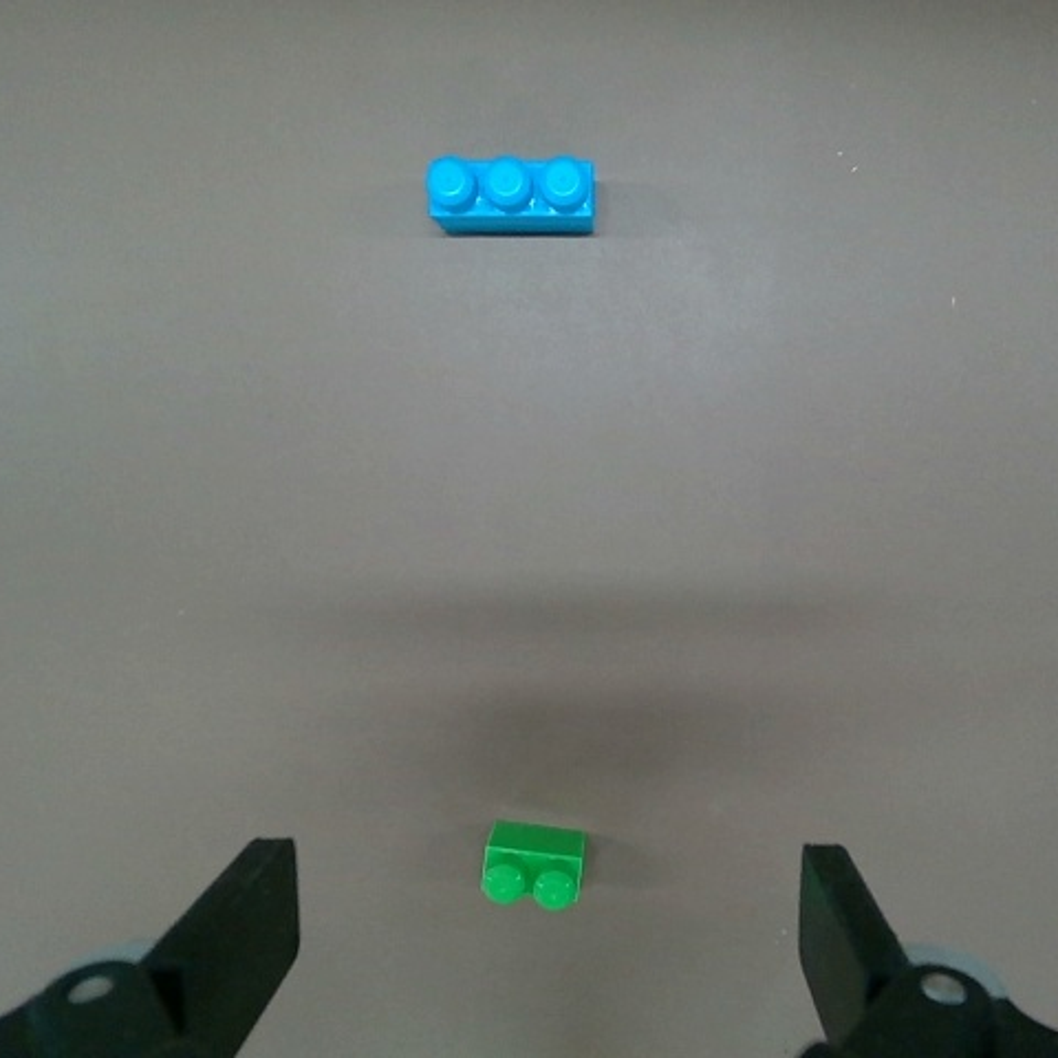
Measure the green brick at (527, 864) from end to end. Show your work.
Physical size ≈ 6.1 cm
Edges: (486, 859), (582, 872)
Size in pixels = √((582 - 486)² + (872 - 859)²) = 97 px
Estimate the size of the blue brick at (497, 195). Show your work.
Physical size ≈ 9.3 cm
Edges: (428, 195), (594, 195)
Size in pixels = 594 - 428 = 166 px
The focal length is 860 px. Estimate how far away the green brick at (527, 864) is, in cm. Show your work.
Depth = focal length · physical size / size in pixels = 860 · 6.1 / 97 = 54.1 cm
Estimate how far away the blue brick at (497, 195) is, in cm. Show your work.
Depth = focal length · physical size / size in pixels = 860 · 9.3 / 166 = 48.2 cm
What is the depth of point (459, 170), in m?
0.47
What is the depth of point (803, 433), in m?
0.54
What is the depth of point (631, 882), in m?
0.58
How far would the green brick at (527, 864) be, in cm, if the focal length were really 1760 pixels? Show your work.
Depth = focal length · physical size / size in pixels = 1760 · 6.1 / 97 = 110.7 cm
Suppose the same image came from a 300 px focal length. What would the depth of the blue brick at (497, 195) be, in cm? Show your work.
Depth = focal length · physical size / size in pixels = 300 · 9.3 / 166 = 16.8 cm
